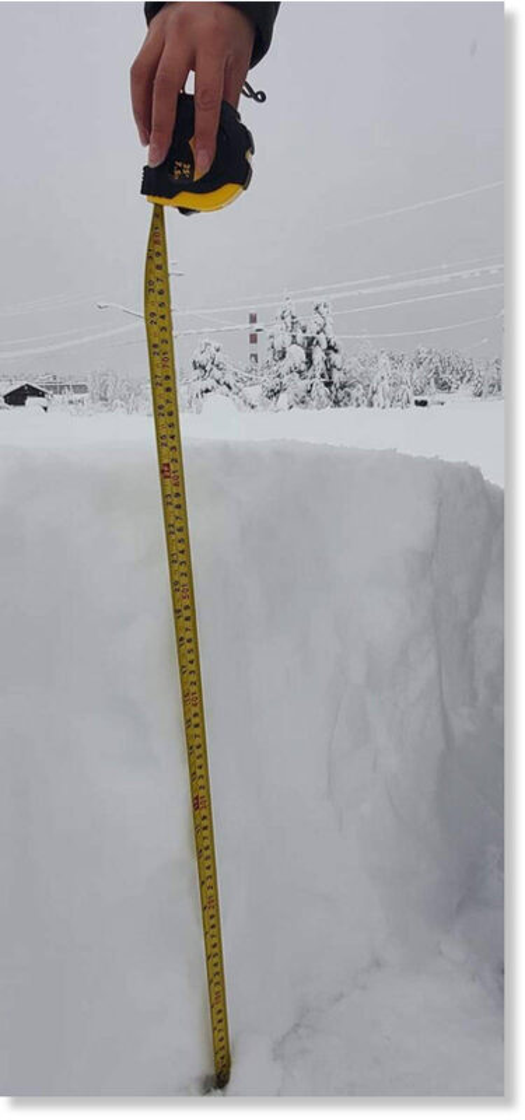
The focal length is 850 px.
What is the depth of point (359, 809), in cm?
83.8
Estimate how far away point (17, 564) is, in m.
0.695
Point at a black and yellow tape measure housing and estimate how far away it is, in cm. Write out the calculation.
Pixel: (182, 164)
Edges: (160, 205), (242, 123)
Apparent size = sqrt((242 - 160)^2 + (205 - 123)^2) = 116 px
Physical size ≈ 8.8 cm
Depth = focal length * physical size / apparent size = 850 * 8.8 / 116 = 64.5 cm
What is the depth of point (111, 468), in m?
0.765
